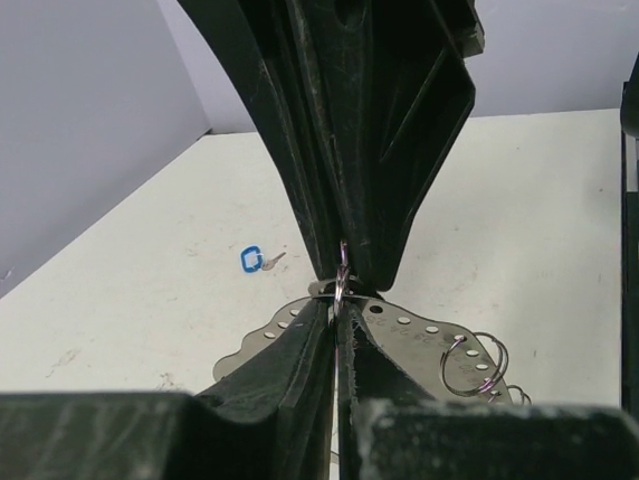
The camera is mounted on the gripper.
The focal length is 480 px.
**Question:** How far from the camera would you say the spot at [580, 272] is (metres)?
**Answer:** About 0.395 metres.

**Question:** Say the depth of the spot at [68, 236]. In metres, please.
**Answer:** About 0.767 metres.

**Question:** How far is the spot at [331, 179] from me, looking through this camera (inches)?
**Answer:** About 5.6 inches.

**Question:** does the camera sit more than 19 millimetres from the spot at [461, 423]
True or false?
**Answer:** True.

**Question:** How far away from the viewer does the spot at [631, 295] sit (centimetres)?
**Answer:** About 35.7 centimetres.

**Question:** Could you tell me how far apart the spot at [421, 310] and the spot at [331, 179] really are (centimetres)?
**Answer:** About 29.4 centimetres.

